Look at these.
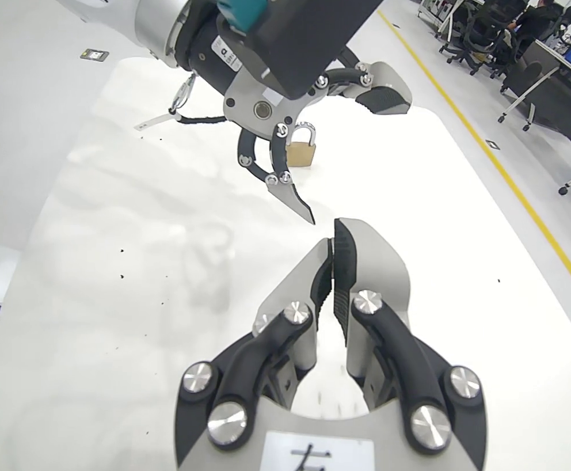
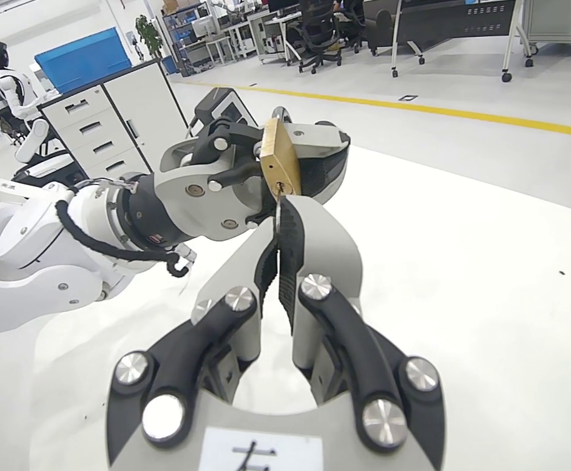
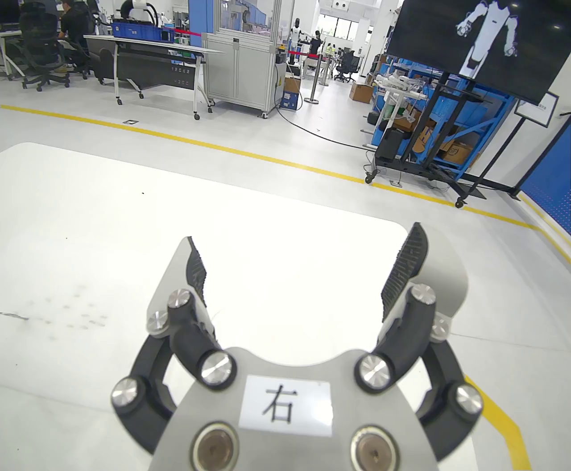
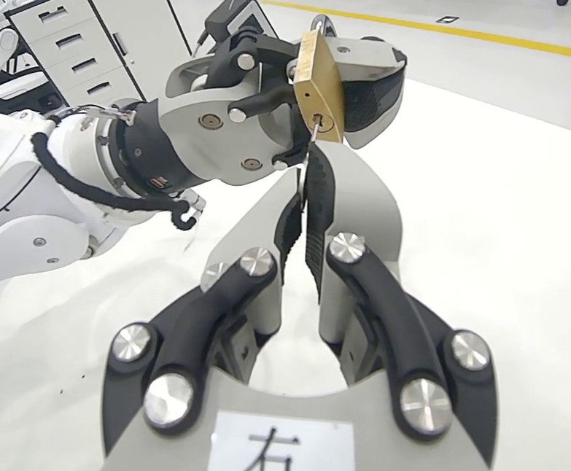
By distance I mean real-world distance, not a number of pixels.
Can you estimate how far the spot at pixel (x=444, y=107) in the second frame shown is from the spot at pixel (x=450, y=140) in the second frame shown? About 48.6 cm.
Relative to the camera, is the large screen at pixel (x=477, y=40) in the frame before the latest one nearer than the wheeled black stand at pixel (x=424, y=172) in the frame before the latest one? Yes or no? Yes.
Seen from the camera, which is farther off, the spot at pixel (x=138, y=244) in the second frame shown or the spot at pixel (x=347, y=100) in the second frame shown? The spot at pixel (x=347, y=100) in the second frame shown.
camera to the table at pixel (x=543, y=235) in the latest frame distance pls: About 27.8 cm.
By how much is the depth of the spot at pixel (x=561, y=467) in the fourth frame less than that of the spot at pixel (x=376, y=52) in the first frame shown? 250.8 cm.
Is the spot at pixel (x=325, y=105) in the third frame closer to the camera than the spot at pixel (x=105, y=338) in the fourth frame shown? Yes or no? No.
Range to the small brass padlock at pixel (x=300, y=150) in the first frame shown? About 35.5 cm.
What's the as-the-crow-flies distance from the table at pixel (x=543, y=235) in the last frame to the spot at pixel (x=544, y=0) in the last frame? About 261.4 cm.
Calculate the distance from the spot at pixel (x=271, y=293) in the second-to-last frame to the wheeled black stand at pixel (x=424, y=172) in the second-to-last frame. About 247.4 cm.
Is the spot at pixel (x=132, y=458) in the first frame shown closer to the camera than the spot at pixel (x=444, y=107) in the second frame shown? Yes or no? Yes.
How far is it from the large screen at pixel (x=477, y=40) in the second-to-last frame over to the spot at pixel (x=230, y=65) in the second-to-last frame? About 251.4 cm.
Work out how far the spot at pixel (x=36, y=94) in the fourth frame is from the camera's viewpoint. About 205.1 cm.
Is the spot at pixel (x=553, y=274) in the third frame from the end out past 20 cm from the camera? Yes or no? Yes.
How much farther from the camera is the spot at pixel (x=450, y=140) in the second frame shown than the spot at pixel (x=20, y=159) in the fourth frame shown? 154.0 cm.
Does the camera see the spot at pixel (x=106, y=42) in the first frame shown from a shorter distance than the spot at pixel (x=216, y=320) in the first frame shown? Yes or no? No.
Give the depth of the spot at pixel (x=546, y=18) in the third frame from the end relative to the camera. About 208.5 cm.
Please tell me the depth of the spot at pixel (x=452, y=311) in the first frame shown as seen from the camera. About 27.9 cm.
